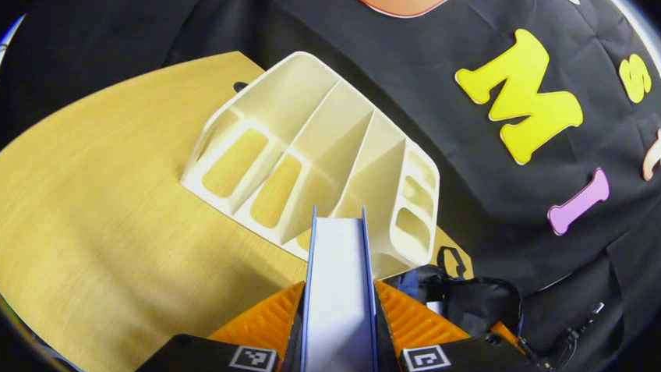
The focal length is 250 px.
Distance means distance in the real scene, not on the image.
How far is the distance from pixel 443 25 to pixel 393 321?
0.645 m

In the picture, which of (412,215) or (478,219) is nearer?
(412,215)

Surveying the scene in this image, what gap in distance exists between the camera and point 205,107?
372 millimetres

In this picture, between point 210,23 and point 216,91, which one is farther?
point 210,23

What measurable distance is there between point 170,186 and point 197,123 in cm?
13.8

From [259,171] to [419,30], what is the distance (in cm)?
50.7

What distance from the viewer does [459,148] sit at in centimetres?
59.0

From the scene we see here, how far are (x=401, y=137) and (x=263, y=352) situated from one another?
417 mm

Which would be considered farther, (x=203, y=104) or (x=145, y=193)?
(x=203, y=104)

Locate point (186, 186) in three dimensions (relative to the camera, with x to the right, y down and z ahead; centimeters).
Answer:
(-18.8, 0.0, 28.3)

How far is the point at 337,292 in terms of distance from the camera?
117 millimetres

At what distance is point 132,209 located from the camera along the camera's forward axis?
8.59 inches

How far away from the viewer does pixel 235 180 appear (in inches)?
13.37

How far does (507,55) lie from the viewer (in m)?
0.411

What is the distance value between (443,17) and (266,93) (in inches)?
18.30

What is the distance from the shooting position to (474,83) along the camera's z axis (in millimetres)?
488

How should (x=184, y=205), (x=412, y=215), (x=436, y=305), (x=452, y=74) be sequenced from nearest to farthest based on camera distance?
(x=184, y=205)
(x=412, y=215)
(x=436, y=305)
(x=452, y=74)

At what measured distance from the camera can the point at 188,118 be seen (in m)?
0.337

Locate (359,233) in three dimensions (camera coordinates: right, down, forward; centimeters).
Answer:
(1.8, 3.4, 15.1)

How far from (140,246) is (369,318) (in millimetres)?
251

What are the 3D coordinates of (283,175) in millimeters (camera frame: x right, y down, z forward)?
(-80, -19, 414)

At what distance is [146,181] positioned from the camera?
9.69 inches

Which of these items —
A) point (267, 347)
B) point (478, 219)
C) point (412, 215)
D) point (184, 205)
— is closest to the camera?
point (267, 347)
